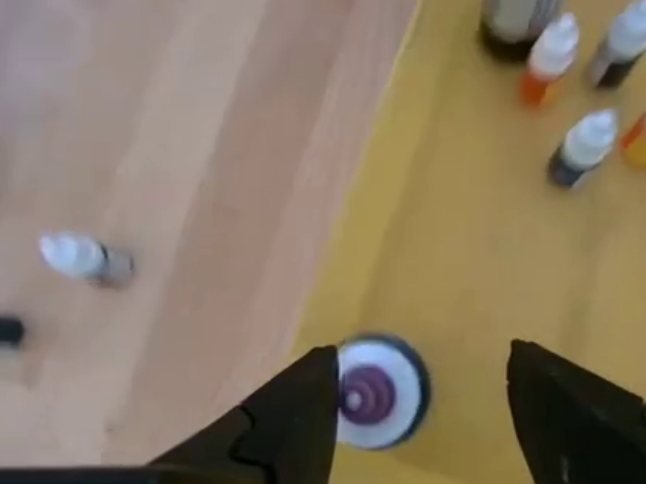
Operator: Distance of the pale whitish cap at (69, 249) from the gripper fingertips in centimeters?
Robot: The gap is 16.9 centimeters.
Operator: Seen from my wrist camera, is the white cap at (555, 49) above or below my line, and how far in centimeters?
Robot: I'd say 7.1 centimeters up.
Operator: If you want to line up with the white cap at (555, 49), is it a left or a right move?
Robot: Right!
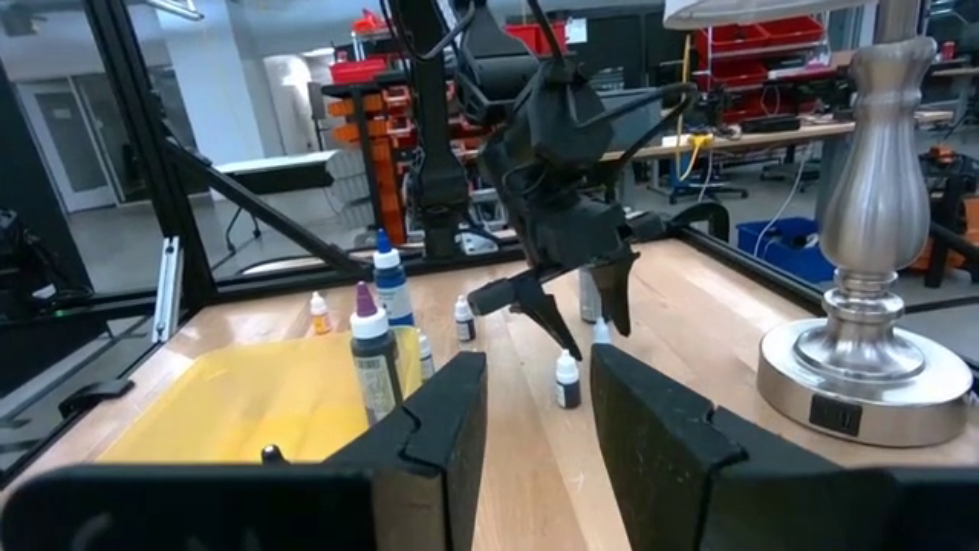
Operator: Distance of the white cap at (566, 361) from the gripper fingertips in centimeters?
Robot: The gap is 28.7 centimeters.
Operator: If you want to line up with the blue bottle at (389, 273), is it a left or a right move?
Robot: Left!
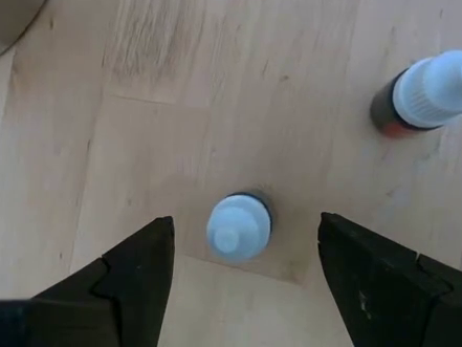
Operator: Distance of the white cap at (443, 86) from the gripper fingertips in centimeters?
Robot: The gap is 6.5 centimeters.
